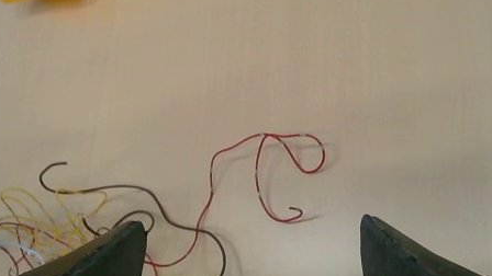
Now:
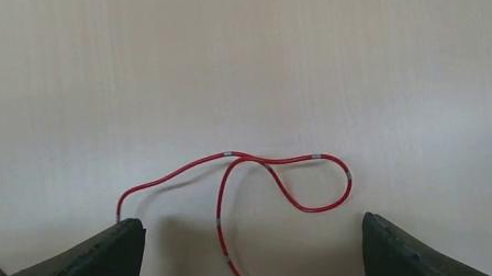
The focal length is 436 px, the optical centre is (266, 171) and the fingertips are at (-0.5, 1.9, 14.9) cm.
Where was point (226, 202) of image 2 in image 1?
[264, 167]
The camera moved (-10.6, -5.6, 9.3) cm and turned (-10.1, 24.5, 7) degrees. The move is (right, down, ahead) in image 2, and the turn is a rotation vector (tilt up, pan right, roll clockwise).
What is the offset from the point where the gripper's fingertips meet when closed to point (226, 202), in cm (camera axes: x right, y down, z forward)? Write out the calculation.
In image 1: (264, 167)
Lens distortion: small
Corrected for the turn = (264, 167) rotated by (10.1, -24.5, -7) degrees = (57, 97)
Parallax in x = 57 - 226 = -169 px
Pixels from centre = 57 - 266 = -209 px
Depth = (focal length · move right - pixels from centre · move ahead) / parallax = (436 · (-10.6) - (-209) · 9.3) / (-169) = (-4621.6 - (-1943.7)) / (-169) = -2677.9 / (-169) = 15.8 cm
Right of the camera = (x - centre x) · depth / focal length = (226 - 266) · 15.8 / 436 = -1.4 cm
Down from the camera = (y - centre y) · depth / focal length = (202 - 171) · 15.8 / 436 = 1.1 cm
Offset = (right, down, depth) - fingertips = (-1.4, 1.1, 15.8) - (-0.5, 1.9, 14.9) = (-0.9, -0.8, 0.9) cm
Would closing now pinch that exact spot? maybe
